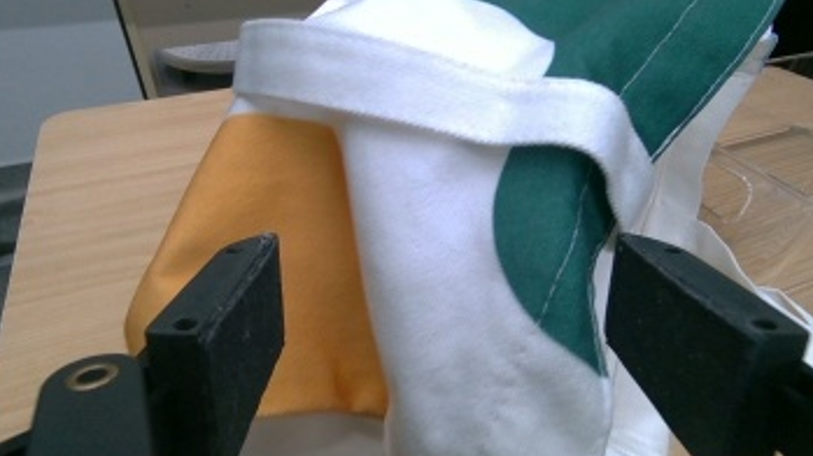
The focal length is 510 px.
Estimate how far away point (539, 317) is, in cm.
11.8
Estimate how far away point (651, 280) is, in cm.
8.7
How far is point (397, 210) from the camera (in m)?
0.133
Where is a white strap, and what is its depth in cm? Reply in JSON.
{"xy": [345, 70], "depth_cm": 14.2}
